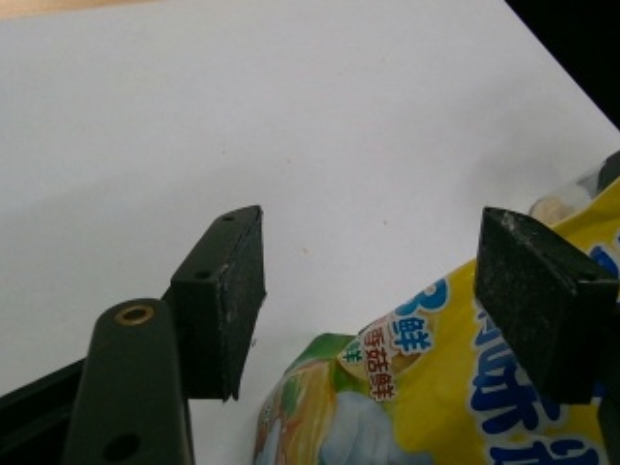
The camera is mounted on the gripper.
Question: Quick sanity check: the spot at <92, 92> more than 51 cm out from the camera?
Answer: no

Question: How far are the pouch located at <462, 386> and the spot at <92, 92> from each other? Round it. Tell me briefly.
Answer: About 22 cm apart.

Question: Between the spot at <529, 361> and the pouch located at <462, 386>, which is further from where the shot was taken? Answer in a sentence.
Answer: That would be the pouch located at <462, 386>.

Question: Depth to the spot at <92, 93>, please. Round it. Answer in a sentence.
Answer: The spot at <92, 93> sits about 22 cm away.

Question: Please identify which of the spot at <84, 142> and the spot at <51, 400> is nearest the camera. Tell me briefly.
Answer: Going with the spot at <51, 400>.

